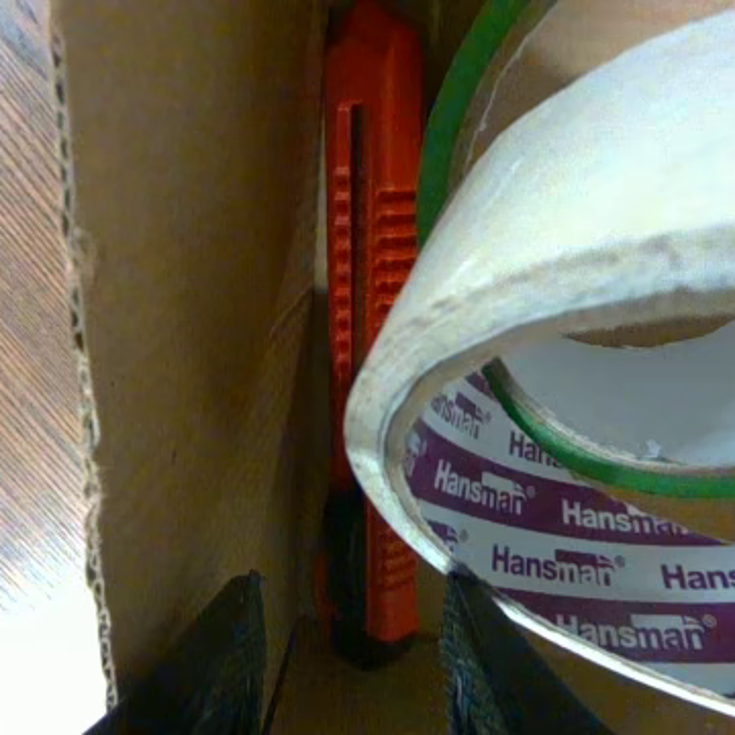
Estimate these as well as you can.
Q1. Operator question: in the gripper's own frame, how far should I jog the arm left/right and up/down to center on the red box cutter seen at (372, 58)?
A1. 3 mm right and 72 mm up

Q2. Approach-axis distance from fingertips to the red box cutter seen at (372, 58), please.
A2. 63 mm

